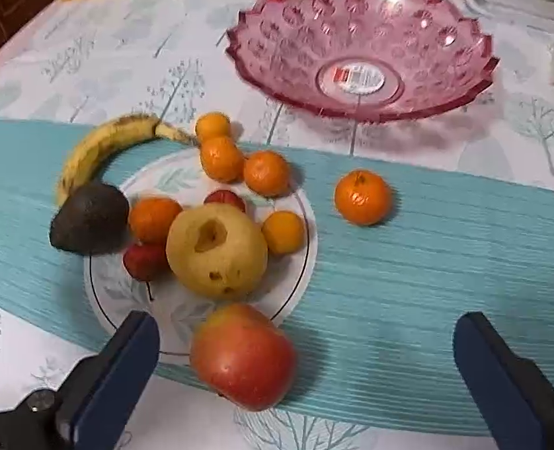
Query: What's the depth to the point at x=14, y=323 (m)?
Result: It's 0.30 m away.
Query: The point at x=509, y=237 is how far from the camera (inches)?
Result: The depth is 12 in.
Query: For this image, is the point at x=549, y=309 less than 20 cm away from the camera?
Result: Nope
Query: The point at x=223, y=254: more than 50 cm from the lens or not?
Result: Nope
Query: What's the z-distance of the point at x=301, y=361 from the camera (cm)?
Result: Close to 27 cm.
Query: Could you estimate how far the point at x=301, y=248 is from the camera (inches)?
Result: I'd say 13 in.
